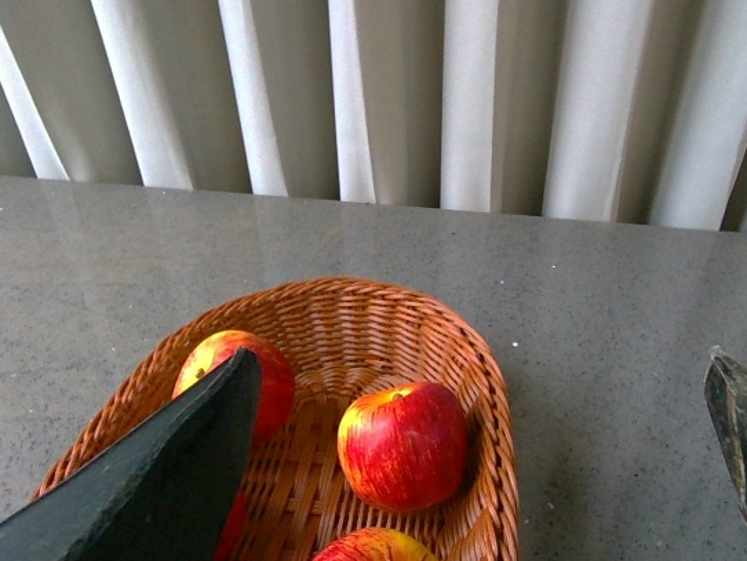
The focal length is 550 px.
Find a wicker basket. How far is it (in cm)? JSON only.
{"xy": [353, 335], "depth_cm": 43.4}
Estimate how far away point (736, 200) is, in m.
0.672
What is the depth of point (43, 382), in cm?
43.9
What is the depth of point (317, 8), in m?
0.619
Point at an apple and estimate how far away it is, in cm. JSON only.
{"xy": [403, 437], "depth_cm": 28.3}
